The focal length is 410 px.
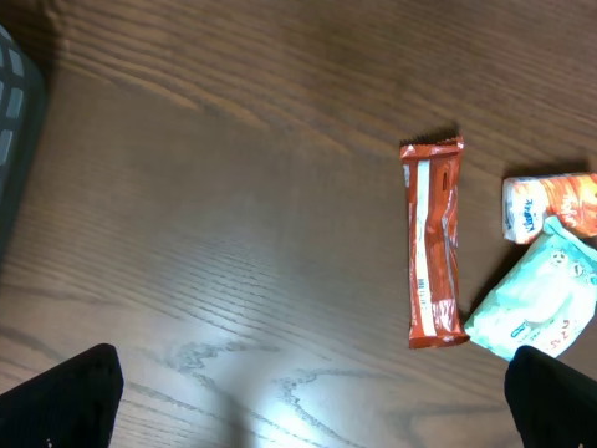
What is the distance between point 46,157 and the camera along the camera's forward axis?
353 millimetres

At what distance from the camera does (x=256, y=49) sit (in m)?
0.343

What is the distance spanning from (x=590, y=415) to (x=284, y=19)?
349 millimetres

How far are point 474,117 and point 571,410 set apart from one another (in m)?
0.319

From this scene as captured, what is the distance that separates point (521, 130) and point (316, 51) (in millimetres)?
191

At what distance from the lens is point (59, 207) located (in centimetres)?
35.7

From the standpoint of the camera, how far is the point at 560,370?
7.6 cm

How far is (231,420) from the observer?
371 mm

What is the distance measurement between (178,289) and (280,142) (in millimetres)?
157

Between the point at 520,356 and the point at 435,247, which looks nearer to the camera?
the point at 520,356

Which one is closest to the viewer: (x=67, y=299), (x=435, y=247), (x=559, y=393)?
(x=559, y=393)

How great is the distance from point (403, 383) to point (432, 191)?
0.178 m

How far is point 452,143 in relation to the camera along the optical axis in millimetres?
339

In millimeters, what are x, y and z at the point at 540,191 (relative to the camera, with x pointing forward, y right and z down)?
(321, 197, -27)

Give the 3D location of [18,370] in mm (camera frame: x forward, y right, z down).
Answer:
(370, -253, 132)

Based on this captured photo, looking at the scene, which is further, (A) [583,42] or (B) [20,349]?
(B) [20,349]

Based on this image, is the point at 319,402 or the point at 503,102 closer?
the point at 503,102

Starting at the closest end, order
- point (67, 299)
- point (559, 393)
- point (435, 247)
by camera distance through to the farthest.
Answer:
point (559, 393) → point (435, 247) → point (67, 299)

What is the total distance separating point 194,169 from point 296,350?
0.183m

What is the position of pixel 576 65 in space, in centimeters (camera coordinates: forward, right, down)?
(34.0, 24.2, -13.8)

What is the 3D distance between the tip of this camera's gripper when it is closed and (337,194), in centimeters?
26.6

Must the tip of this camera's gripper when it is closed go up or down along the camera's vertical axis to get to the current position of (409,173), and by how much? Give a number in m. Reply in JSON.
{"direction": "up", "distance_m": 0.077}

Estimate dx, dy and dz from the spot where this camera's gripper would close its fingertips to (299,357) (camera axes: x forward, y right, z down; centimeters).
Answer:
(27.0, -0.1, 8.7)

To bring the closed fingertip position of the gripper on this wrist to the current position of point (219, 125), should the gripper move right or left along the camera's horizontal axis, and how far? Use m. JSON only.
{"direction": "left", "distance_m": 0.070}

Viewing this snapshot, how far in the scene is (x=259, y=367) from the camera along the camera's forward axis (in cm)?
36.6

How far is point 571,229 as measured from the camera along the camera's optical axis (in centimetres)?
32.1

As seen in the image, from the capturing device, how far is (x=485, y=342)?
0.343m
